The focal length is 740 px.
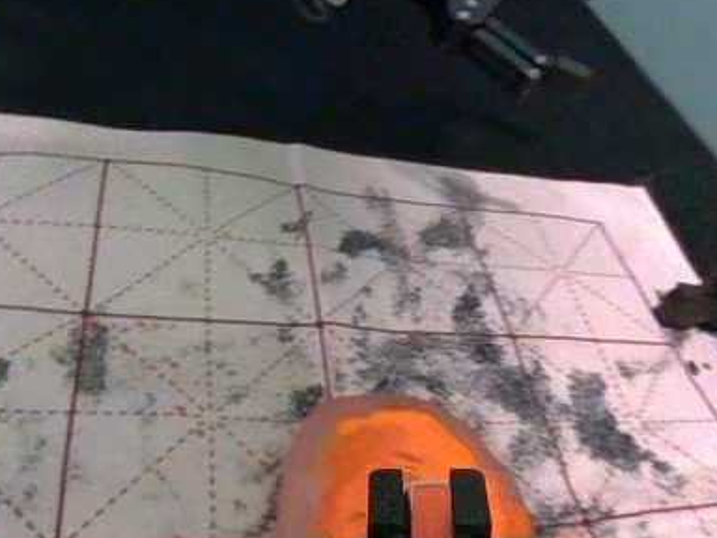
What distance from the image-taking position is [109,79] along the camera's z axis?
0.427 metres

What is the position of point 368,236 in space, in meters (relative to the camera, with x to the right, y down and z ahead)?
(0.006, -0.017, 0.388)

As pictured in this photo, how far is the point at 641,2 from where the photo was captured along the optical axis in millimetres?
682

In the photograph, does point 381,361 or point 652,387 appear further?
point 652,387

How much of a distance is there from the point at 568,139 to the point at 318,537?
0.376 metres

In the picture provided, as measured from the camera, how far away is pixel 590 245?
1.427ft

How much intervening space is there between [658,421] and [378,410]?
5.79 inches

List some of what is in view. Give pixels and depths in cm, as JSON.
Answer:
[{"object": "block", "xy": [432, 529], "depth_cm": 15.7}]

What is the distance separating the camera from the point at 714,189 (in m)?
0.526

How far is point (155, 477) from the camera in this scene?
26.0 cm

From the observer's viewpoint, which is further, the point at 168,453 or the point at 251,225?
the point at 251,225

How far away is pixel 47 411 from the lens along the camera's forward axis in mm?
267

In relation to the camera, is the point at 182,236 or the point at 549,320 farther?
the point at 549,320

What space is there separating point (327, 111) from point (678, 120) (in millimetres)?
319

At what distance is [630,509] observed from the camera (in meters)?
0.298

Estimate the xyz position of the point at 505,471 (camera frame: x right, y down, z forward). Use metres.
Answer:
(0.056, 0.078, 0.281)

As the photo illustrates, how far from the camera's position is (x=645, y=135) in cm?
56.3

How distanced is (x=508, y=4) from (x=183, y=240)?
0.484 meters
